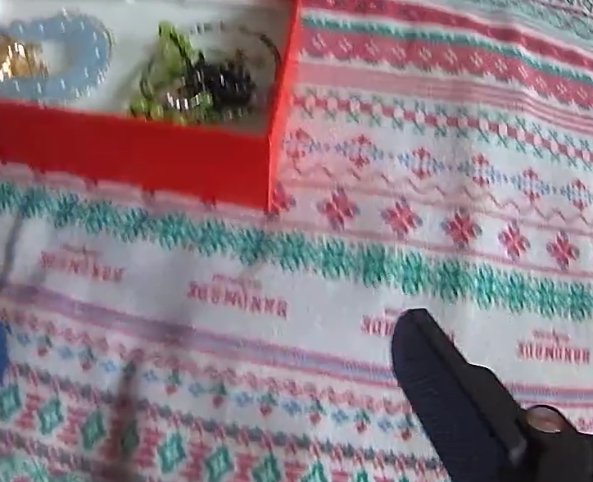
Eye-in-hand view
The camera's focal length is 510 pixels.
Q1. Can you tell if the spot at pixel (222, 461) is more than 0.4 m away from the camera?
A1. No.

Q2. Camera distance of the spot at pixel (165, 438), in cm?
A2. Roughly 17.9 cm.

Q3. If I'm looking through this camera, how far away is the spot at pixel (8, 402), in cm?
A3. Roughly 17.5 cm.

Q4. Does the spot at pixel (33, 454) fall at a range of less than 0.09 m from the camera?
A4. No.

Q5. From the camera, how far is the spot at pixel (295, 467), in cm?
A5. Roughly 17.8 cm.

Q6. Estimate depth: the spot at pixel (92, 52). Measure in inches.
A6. Roughly 8.1 in.

